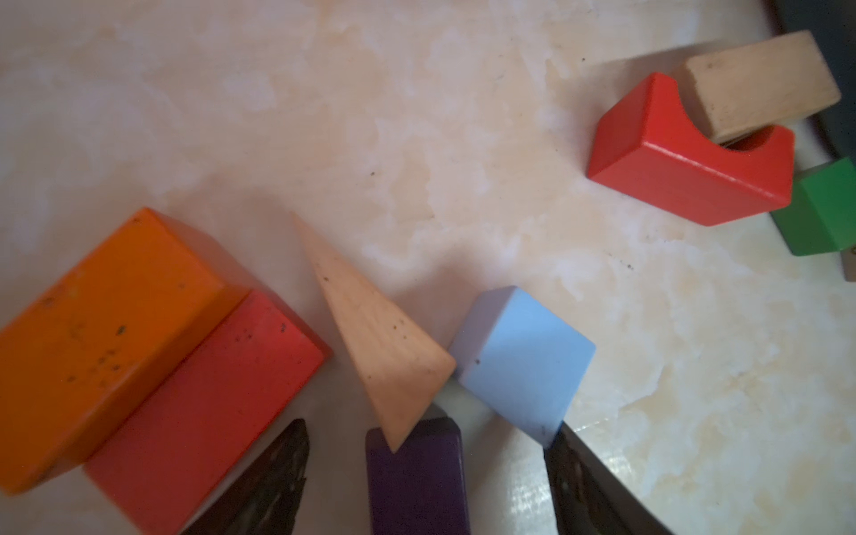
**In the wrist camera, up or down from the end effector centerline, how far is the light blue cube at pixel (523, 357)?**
Up: 1.2 inches.

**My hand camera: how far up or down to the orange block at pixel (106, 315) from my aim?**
Up: 1.8 inches.

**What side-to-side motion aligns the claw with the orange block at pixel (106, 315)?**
Left: 3.0 inches.

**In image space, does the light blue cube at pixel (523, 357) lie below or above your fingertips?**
Above.

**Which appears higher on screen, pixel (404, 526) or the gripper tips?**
The gripper tips.

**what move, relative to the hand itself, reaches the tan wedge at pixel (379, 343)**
Left: 0.4 inches, up: 1.4 inches and back: 0.1 inches.

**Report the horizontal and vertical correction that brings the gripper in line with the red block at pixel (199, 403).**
Left: 2.4 inches and up: 0.8 inches.

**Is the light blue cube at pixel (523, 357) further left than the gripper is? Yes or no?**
No.

